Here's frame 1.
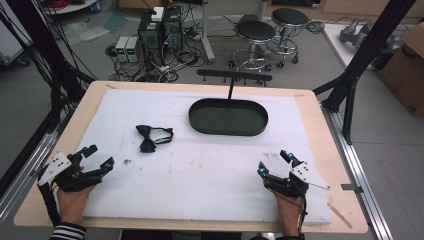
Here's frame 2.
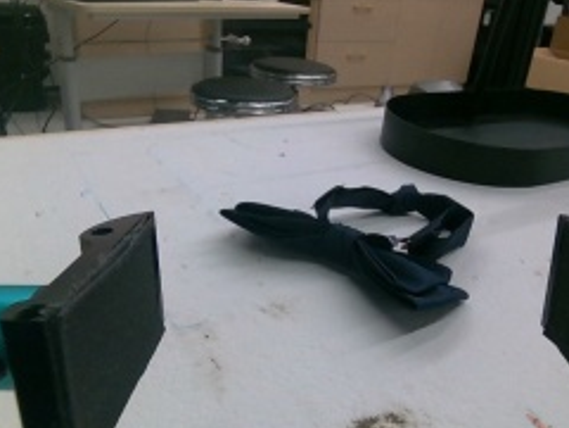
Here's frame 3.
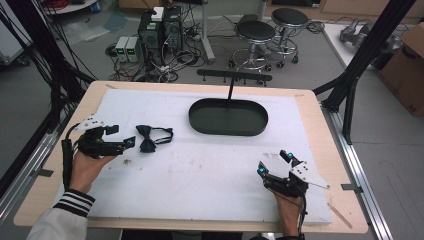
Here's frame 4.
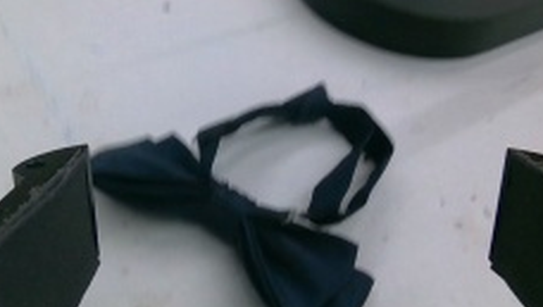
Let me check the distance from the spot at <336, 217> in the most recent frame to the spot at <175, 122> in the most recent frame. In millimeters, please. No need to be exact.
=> Roughly 92 mm
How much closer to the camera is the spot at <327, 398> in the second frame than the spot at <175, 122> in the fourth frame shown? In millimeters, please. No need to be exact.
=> 72 mm
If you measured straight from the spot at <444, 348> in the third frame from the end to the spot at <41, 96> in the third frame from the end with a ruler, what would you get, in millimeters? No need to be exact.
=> Roughly 2784 mm
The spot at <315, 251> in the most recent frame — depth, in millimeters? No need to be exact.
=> Roughly 196 mm
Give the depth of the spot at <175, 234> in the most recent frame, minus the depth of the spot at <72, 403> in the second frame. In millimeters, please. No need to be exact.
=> 140 mm
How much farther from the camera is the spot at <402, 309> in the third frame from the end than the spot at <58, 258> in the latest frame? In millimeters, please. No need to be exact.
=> 146 mm
